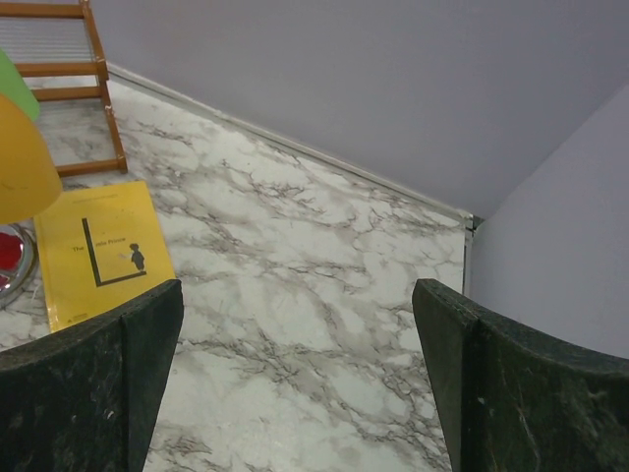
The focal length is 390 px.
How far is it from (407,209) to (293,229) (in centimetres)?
23.1

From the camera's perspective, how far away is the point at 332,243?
0.64m

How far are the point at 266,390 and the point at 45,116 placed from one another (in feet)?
1.83

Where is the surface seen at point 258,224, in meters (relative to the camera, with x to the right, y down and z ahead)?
(-0.091, -0.021, 0.616)

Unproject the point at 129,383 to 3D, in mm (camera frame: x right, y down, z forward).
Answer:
(-50, 39, 103)

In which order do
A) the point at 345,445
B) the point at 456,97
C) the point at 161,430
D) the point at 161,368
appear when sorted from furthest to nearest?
the point at 456,97 > the point at 345,445 > the point at 161,430 > the point at 161,368

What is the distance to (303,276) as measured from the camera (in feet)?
1.92

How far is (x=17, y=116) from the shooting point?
0.994 ft

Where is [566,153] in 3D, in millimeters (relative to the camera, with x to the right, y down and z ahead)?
(389, -130, 595)

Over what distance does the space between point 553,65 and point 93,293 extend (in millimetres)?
684

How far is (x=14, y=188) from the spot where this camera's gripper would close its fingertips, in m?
0.29

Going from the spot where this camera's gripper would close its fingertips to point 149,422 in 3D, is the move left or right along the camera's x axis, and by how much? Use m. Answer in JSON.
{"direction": "left", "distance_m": 0.044}

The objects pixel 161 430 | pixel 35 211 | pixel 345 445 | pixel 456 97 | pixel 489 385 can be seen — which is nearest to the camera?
pixel 489 385

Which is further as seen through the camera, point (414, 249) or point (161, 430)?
point (414, 249)

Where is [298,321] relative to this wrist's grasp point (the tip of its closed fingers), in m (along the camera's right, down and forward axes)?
(-0.019, 0.099, 0.396)

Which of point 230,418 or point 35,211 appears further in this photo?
point 230,418

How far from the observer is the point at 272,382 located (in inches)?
19.29

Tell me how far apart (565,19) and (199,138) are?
0.57 meters

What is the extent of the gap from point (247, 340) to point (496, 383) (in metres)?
0.46

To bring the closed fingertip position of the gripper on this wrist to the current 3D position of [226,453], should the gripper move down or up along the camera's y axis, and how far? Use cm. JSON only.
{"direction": "down", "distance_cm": 22.6}

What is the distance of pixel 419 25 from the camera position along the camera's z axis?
0.54 meters

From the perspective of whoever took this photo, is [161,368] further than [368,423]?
No

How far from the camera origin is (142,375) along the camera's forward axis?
0.364 ft

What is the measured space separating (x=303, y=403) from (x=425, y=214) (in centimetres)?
41.5

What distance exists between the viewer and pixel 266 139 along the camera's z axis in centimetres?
72.8

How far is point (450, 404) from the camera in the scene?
0.366 feet

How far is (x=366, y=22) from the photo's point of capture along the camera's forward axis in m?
0.56
